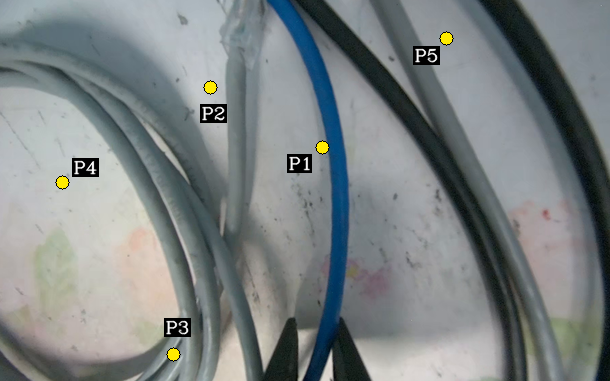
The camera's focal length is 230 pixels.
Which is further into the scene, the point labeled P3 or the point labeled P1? the point labeled P3
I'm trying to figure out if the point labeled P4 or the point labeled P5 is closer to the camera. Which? the point labeled P5
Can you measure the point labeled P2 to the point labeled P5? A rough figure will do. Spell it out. nine centimetres
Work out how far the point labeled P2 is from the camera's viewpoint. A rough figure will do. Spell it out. nine centimetres
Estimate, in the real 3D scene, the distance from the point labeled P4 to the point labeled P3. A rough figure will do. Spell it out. ten centimetres
